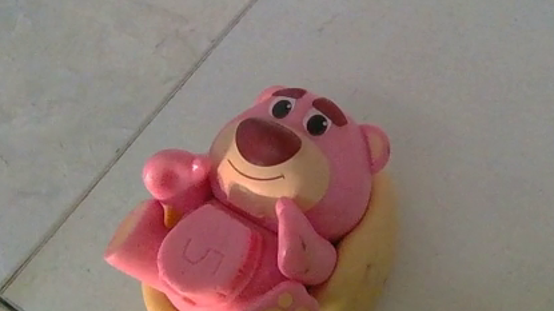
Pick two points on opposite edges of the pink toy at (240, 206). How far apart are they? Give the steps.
True span ≈ 4.2 cm
Opposite edges: (145, 164), (335, 249)
Apparent span = √((335 − 145)² + (249 − 164)²) = 208 px
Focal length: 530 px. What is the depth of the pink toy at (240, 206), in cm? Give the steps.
Depth = focal length × true span / apparent span = 530 × 4.2 / 208 = 10.7 cm
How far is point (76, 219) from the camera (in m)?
0.34
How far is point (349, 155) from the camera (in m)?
0.11
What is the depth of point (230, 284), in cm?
9.4
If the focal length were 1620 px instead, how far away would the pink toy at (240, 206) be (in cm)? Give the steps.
Depth = focal length × true span / apparent span = 1620 × 4.2 / 208 = 32.7 cm
